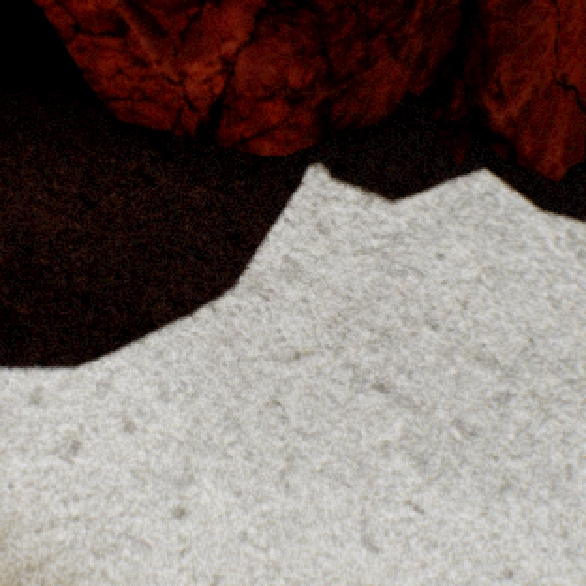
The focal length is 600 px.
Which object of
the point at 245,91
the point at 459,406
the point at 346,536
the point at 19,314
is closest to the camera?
the point at 19,314

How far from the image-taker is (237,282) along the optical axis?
8.92 metres

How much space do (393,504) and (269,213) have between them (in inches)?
178

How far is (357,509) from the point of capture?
8469 millimetres

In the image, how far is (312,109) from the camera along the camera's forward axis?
9686 millimetres

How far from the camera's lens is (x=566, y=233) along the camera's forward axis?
1268 centimetres

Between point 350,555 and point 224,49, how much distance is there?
23.9ft

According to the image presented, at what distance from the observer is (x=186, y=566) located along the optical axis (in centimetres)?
706

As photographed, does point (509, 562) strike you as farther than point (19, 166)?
Yes

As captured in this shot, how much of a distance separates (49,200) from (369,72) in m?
5.48

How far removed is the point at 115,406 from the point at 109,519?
1.34 meters

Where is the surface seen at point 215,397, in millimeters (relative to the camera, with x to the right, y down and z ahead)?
(-1109, 1398, 8199)

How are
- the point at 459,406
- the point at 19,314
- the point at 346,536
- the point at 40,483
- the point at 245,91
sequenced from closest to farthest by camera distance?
the point at 40,483 < the point at 19,314 < the point at 346,536 < the point at 245,91 < the point at 459,406

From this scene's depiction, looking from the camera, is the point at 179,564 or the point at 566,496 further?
the point at 566,496

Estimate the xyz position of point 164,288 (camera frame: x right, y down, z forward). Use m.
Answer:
(-1.89, -0.08, 8.48)

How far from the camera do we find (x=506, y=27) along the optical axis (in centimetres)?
1166

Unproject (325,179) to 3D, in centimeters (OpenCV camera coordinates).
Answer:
(48, -190, 1003)

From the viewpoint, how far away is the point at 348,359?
928 cm

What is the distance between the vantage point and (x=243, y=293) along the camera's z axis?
8.90m

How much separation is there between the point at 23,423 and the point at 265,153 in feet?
17.9

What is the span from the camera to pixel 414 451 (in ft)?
30.4

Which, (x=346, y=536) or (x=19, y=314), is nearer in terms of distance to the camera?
(x=19, y=314)

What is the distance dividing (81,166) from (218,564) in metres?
5.65
